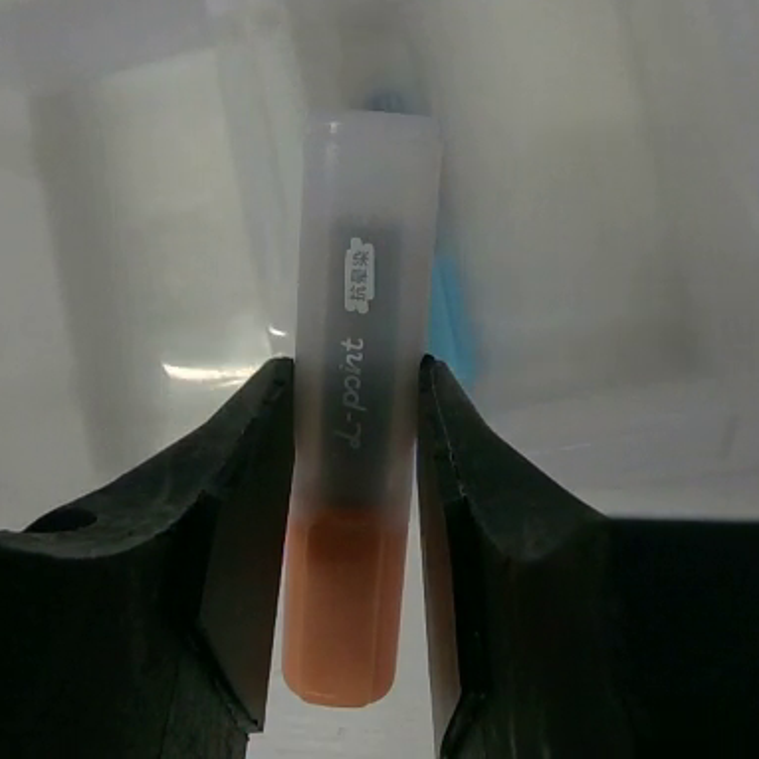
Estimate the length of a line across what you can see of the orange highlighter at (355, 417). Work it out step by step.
True span ≈ 10.3 cm
Edges: (337, 706), (375, 113)
Apparent span = sqrt((375 - 337)^2 + (706 - 113)^2) = 594 px
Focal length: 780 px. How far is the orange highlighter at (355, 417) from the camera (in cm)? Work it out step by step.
Distance from the camera = focal length * true span / apparent span = 780 * 10.3 / 594 = 13.5 cm
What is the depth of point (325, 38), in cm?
27.0
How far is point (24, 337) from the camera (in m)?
0.27
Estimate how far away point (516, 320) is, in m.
0.25
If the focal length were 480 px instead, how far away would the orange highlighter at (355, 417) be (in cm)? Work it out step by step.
Distance from the camera = focal length * true span / apparent span = 480 * 10.3 / 594 = 8.3 cm
